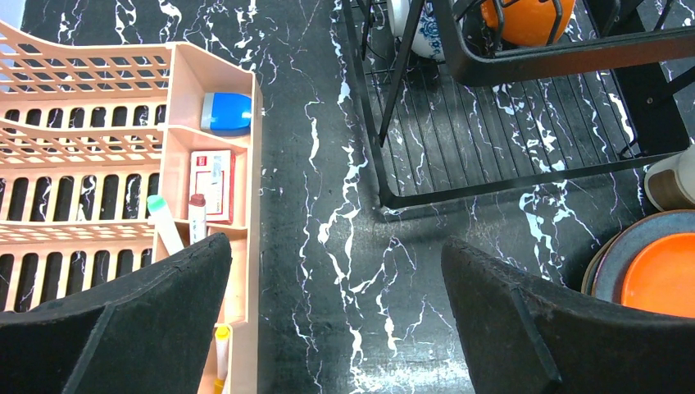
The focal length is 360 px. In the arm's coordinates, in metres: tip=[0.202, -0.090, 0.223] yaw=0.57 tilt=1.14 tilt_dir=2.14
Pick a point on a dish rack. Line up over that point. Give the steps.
Dish rack: pixel (492, 123)
Where the gripper would land: (335, 274)
Error right in the picture ≈ 0.175 m
Error up in the picture ≈ 0.165 m
Picture right, in the arm's axes = (cos(yaw), sin(yaw)) = (cos(0.57), sin(0.57)) = (0.842, 0.540)
Picture up, in the arm's axes = (-sin(yaw), cos(yaw)) = (-0.540, 0.842)
Move = error right * picture right + error up * picture up = 0.175 * (0.842, 0.540) + 0.165 * (-0.540, 0.842) = (0.058, 0.233) m
New position = tip + move = (0.202, -0.090) + (0.058, 0.233) = (0.260, 0.143) m
Length of the move = sqrt(0.058^2 + 0.233^2) = 0.240 m
Lined up already (within 0.02 m)? 0.240 >= 0.02, so no
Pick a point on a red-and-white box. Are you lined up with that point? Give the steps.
Red-and-white box: pixel (213, 185)
Where the gripper would land: (335, 274)
Error right in the picture ≈ -0.115 m
Error up in the picture ≈ 0.078 m
Picture right, in the arm's axes = (cos(yaw), sin(yaw)) = (cos(0.57), sin(0.57)) = (0.842, 0.540)
Picture up, in the arm's axes = (-sin(yaw), cos(yaw)) = (-0.540, 0.842)
Move = error right * picture right + error up * picture up = -0.115 * (0.842, 0.540) + 0.078 * (-0.540, 0.842) = (-0.139, 0.004) m
New position = tip + move = (0.202, -0.090) + (-0.139, 0.004) = (0.063, -0.086) m
Length of the move = sqrt((-0.139)^2 + 0.004^2) = 0.139 m
Lined up (within 0.02 m)? 0.139 >= 0.02, so no
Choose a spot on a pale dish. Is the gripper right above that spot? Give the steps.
Pale dish: pixel (668, 180)
Where the gripper would land: (335, 274)
Error right in the picture ≈ 0.330 m
Error up in the picture ≈ 0.089 m
Picture right, in the arm's axes = (cos(yaw), sin(yaw)) = (cos(0.57), sin(0.57)) = (0.842, 0.540)
Picture up, in the arm's axes = (-sin(yaw), cos(yaw)) = (-0.540, 0.842)
Move = error right * picture right + error up * picture up = 0.330 * (0.842, 0.540) + 0.089 * (-0.540, 0.842) = (0.230, 0.253) m
New position = tip + move = (0.202, -0.090) + (0.230, 0.253) = (0.432, 0.163) m
Length of the move = sqrt(0.230^2 + 0.253^2) = 0.342 m
Lined up (within 0.02 m)? 0.342 >= 0.02, so no
